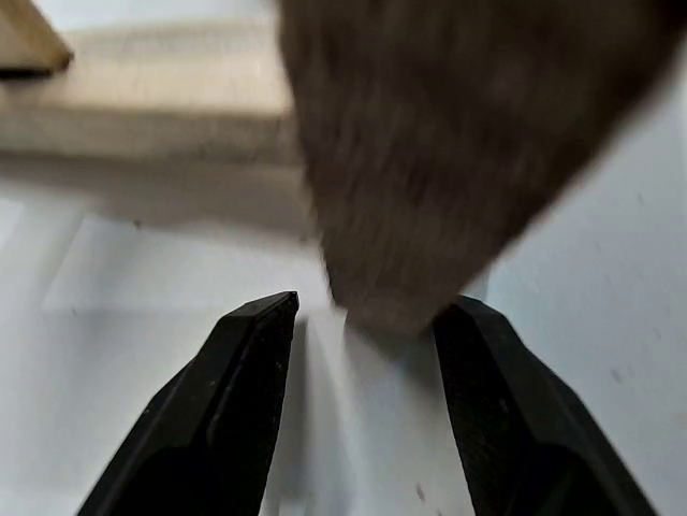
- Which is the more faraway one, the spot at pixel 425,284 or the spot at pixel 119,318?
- the spot at pixel 119,318
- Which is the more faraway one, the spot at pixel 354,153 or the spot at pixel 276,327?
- the spot at pixel 276,327
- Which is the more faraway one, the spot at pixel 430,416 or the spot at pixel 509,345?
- the spot at pixel 430,416
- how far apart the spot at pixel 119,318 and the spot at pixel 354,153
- 11.5 cm
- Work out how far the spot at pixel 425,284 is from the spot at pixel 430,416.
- 4.7 cm
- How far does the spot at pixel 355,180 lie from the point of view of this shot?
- 4.7 cm
